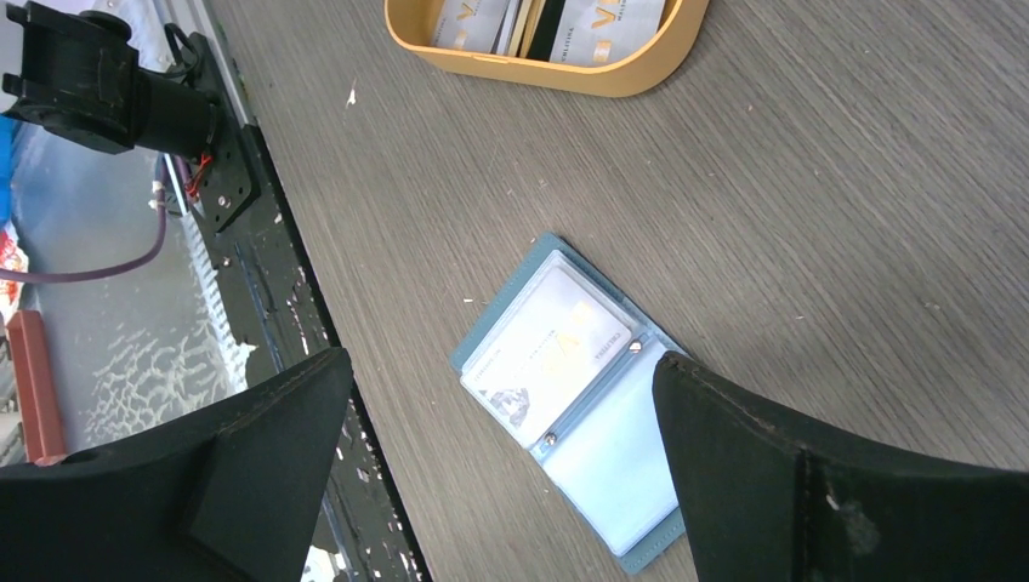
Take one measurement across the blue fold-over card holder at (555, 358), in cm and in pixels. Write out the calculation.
Real size ≈ 10.1 cm
Edges: (532, 455), (668, 336)
Apparent size = √((668 − 532)² + (455 − 336)²) = 181 px
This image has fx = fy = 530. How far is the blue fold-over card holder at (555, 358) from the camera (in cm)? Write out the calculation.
Distance from the camera = focal length × real size / apparent size = 530 × 10.1 / 181 = 29.6 cm
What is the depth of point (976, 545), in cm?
5.1
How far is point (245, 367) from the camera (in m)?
0.443
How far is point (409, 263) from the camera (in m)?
0.359
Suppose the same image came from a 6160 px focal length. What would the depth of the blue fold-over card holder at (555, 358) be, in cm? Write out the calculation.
Distance from the camera = focal length × real size / apparent size = 6160 × 10.1 / 181 = 343.7 cm
